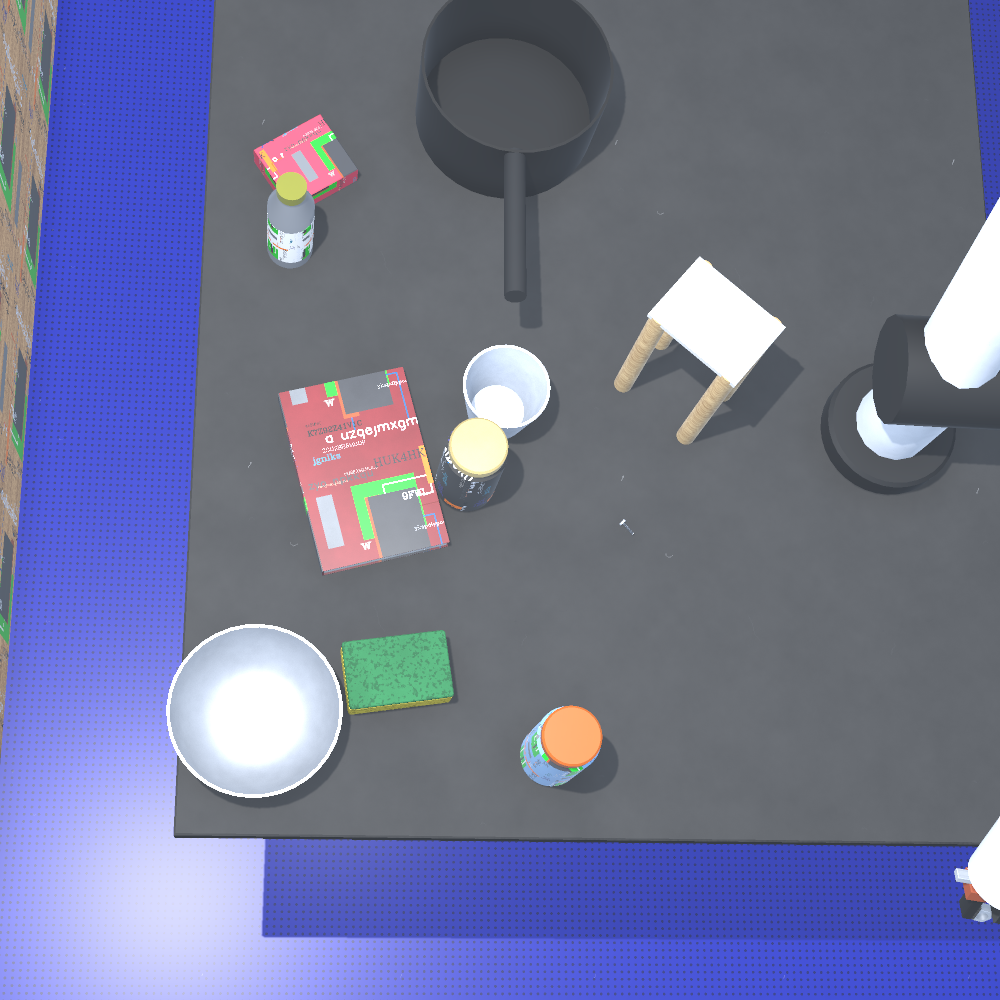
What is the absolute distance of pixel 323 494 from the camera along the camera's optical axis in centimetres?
179.7

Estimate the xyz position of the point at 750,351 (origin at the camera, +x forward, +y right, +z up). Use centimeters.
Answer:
(170.1, 23.7, 14.1)

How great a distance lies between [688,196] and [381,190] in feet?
1.098

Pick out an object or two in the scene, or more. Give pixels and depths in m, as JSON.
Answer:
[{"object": "cup", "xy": [506, 387], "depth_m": 1.867}, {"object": "sponge", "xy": [396, 672], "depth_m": 1.738}]

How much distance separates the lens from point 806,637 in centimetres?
183.8

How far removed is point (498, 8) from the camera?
191.9 centimetres

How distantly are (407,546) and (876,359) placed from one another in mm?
499

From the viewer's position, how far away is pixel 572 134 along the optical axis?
1.956m

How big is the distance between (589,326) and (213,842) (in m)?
1.087

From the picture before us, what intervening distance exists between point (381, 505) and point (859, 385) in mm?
518

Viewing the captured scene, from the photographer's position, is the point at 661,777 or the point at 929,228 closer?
the point at 661,777

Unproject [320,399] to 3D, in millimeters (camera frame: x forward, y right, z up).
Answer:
(1823, -182, 102)

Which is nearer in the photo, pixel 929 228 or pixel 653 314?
pixel 653 314

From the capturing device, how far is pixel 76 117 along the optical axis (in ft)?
9.388

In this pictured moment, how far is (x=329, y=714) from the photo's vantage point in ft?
5.650

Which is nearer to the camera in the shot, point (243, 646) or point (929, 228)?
point (243, 646)

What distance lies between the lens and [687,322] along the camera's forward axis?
1.701 meters

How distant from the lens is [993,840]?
1505mm
